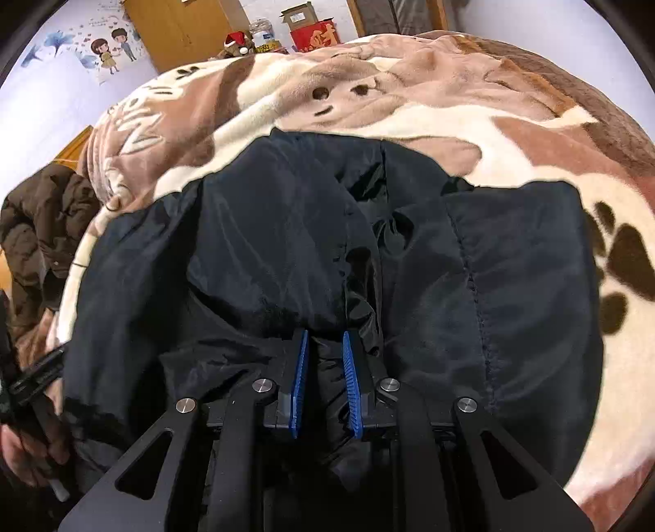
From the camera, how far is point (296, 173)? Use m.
about 0.140 metres
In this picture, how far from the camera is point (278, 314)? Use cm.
about 11.8 centimetres
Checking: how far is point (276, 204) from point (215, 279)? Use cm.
about 5.5 centimetres
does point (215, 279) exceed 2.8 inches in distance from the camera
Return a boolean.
true
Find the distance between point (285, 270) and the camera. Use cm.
about 12.4 centimetres
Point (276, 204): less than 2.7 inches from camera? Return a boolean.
false
